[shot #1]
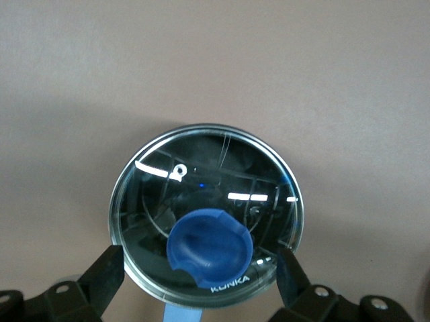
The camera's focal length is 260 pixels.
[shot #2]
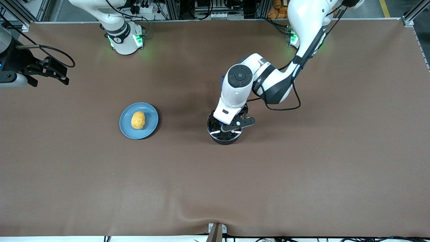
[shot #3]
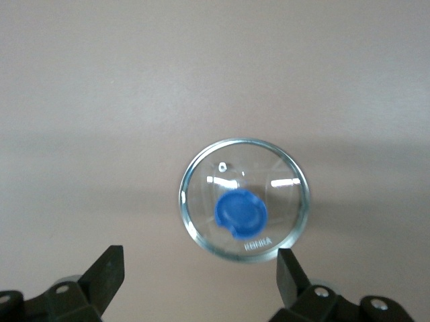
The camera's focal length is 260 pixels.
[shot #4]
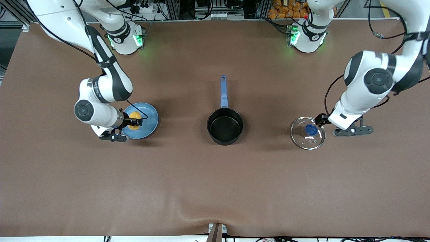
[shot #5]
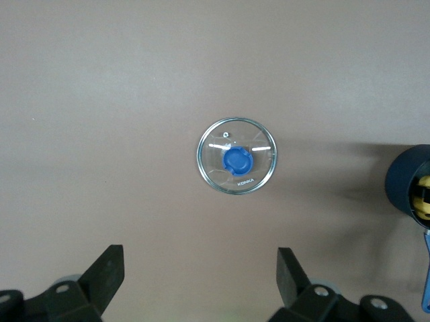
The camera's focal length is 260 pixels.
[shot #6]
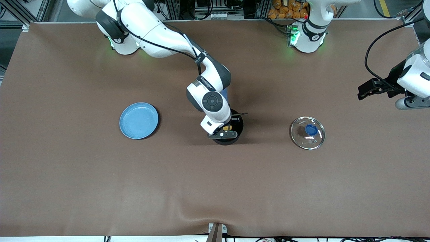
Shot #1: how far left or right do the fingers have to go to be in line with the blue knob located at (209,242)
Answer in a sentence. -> The sideways correction needed to align the end effector with the blue knob located at (209,242) is 0.5 cm right.
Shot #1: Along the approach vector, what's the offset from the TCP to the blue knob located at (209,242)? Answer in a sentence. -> Along where the gripper points, the separation between its tips and the blue knob located at (209,242) is 2.2 cm.
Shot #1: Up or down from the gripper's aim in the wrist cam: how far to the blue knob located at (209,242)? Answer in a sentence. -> The TCP, moving up or down in the tool frame to center on the blue knob located at (209,242), needs to go 0.4 cm up.
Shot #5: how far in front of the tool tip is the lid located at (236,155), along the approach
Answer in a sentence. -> Projected onto the approach axis, the distance from the fingertips to the lid located at (236,155) comes to 36.5 cm.
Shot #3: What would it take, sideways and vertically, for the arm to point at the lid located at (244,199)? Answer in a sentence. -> The lateral and vertical move bringing the gripper in line with the lid located at (244,199) is 4.2 cm right and 0.9 cm up.
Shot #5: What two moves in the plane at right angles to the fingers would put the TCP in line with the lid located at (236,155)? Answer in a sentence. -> The alignment correction needed for the lid located at (236,155) in the gripper's frame is 4.9 cm right and 4.8 cm up.
